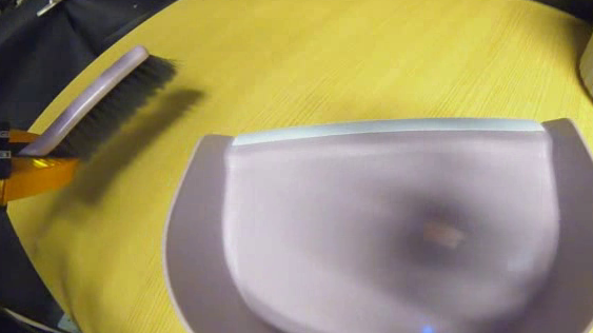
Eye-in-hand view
Q: Distance of the point at (427, 252) from the lens? [mm] Number only.
A: 145
Q: how far away is the point at (283, 59) from the camera in this shot
[mm] Number only.
A: 357
Q: depth from camera for the point at (251, 302)
[mm] Number only.
A: 156
Q: distance from camera to the point at (141, 287)? [mm] Number only.
A: 248
Q: What is the distance between the camera and the point at (538, 232)? [mm] Number only.
A: 130
Q: How far back from the lens is the point at (430, 170)? [mm] Number only.
A: 159
Q: How far is the point at (251, 302) to the point at (538, 232)? [mm] Number only.
A: 151
